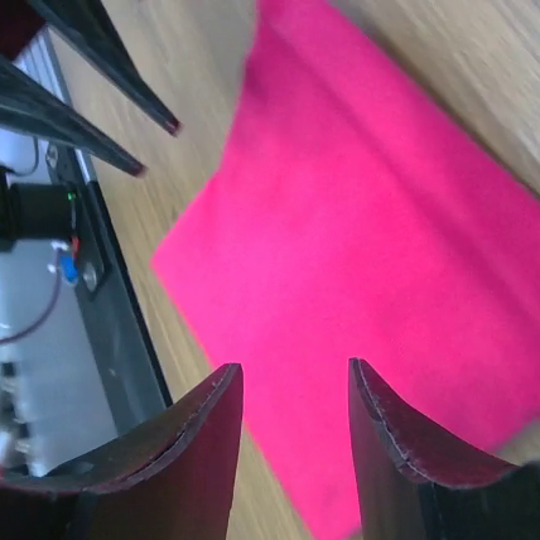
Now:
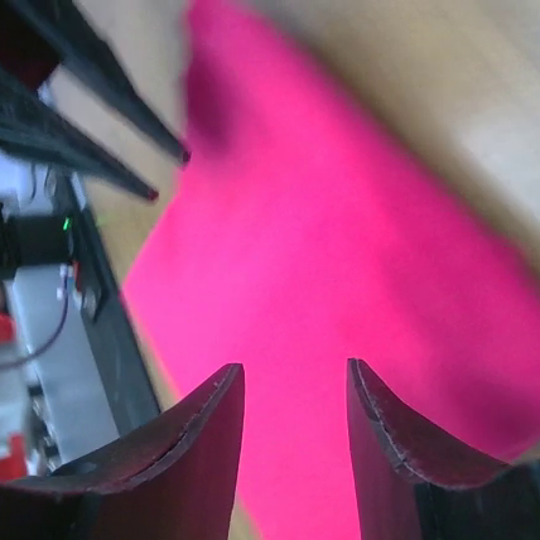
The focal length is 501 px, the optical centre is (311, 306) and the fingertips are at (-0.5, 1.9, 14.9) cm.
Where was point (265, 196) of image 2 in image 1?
[317, 174]
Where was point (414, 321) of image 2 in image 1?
[470, 295]
